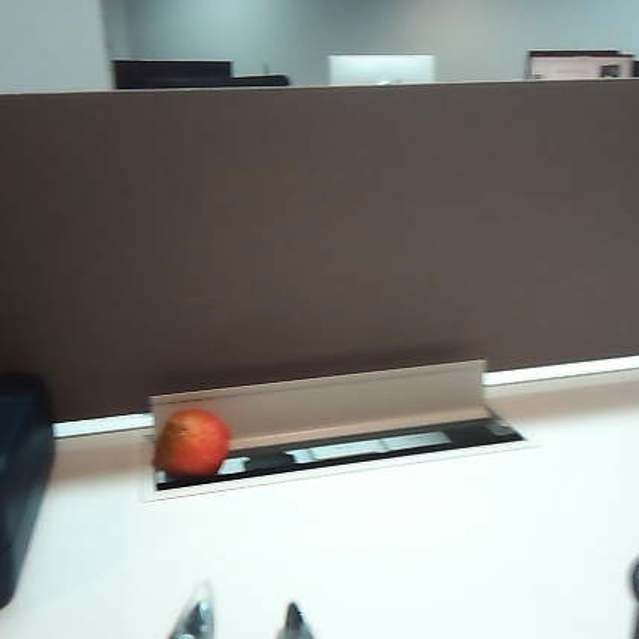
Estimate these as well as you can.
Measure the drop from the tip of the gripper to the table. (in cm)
About 26.0cm.
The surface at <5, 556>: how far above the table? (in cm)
About 4.0cm.
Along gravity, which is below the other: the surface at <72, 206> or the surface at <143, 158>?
The surface at <72, 206>.
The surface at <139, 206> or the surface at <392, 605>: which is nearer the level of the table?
The surface at <392, 605>.
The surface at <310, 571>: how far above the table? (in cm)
About 0.0cm.
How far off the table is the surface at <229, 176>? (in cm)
About 26.9cm.
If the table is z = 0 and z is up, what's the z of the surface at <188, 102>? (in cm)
About 33.7cm.
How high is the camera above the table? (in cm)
About 32.8cm.
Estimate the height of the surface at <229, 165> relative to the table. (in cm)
About 27.9cm.
